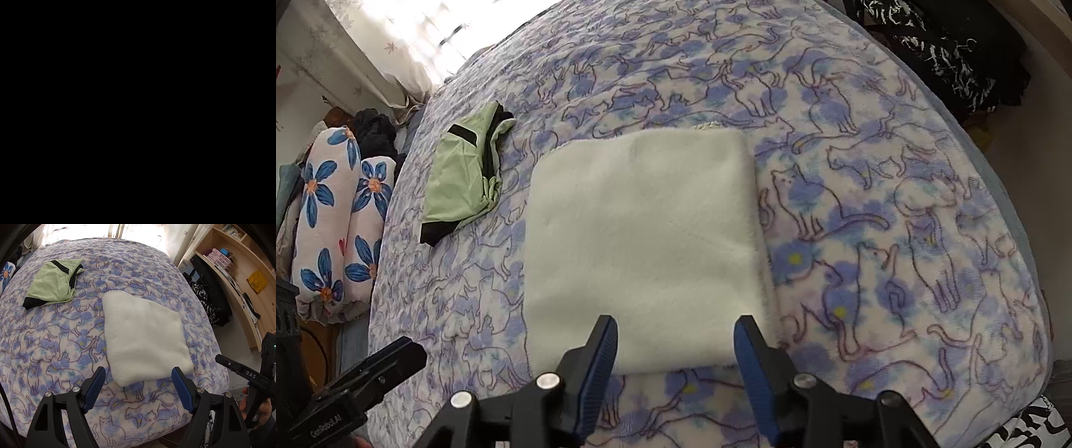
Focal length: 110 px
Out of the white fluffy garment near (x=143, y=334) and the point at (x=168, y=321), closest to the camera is the white fluffy garment near (x=143, y=334).
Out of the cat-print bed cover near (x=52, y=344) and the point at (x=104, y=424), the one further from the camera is the cat-print bed cover near (x=52, y=344).
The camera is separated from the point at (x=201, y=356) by 0.433 metres.
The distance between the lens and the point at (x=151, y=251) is 0.738 metres.
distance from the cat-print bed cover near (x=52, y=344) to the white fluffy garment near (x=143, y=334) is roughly 0.302 metres
